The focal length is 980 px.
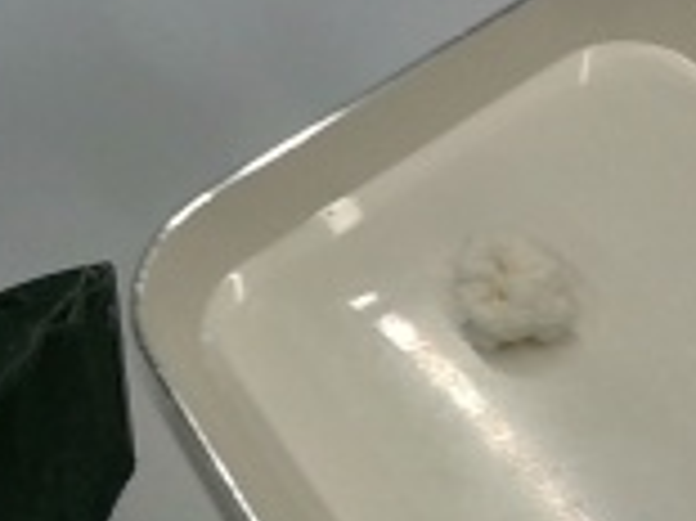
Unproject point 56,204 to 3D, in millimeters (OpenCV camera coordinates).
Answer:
(-72, -14, 254)

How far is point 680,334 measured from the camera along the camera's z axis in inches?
7.19

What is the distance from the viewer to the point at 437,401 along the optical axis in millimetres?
188

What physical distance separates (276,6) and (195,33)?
2.4cm

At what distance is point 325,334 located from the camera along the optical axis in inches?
8.06

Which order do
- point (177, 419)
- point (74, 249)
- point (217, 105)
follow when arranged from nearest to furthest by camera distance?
point (177, 419)
point (74, 249)
point (217, 105)

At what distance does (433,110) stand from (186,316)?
0.242ft

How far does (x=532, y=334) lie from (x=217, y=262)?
7.2cm

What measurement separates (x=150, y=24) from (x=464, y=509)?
0.183 metres

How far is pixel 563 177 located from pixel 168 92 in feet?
0.378

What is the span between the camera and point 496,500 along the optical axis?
0.172 meters

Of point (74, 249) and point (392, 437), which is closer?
point (392, 437)

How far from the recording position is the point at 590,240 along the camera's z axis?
0.663 feet

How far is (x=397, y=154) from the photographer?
23.0cm

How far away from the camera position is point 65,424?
0.264 feet

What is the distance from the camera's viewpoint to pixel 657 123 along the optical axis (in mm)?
218

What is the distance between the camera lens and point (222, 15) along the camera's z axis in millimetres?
289

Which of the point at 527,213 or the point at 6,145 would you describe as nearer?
the point at 527,213

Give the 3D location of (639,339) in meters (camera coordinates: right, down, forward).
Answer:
(0.057, 0.015, 0.184)

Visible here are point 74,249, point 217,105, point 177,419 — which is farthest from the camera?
point 217,105

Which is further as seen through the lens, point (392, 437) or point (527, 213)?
point (527, 213)

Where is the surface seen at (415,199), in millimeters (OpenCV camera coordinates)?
(16, -14, 222)
